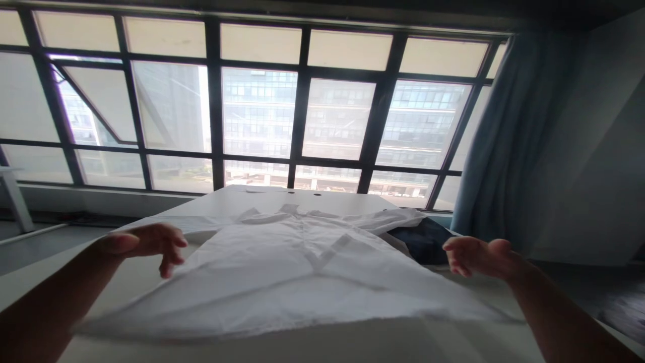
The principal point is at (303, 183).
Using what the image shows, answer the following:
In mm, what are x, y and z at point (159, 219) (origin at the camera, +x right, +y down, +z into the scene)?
(-572, 191, 642)

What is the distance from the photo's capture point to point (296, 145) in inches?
64.05

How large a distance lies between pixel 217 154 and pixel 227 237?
66.81 inches

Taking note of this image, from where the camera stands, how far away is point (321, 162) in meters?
1.681

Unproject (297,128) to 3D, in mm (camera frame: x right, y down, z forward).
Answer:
(-62, -720, 1609)

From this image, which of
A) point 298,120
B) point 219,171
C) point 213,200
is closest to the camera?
point 213,200

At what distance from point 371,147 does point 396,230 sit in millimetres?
1376

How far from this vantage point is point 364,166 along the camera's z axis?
168.3 cm

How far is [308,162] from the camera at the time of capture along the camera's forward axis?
5.502ft

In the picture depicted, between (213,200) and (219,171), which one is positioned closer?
(213,200)

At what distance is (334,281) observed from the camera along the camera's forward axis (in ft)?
0.768

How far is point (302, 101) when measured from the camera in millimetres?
1554

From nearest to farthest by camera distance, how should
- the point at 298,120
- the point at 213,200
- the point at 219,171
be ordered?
the point at 213,200
the point at 298,120
the point at 219,171

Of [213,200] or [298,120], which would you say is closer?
[213,200]

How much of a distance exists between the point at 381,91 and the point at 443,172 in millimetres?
1408

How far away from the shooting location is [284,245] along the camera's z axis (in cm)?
29.0

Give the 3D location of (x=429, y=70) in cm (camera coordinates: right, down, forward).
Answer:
(128.1, -152.6, 164.4)

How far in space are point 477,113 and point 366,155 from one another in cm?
134.0

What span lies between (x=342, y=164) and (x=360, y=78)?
1.106 m

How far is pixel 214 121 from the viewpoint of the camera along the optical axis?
5.389ft

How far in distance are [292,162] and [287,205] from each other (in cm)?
100.4

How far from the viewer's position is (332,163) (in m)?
1.680
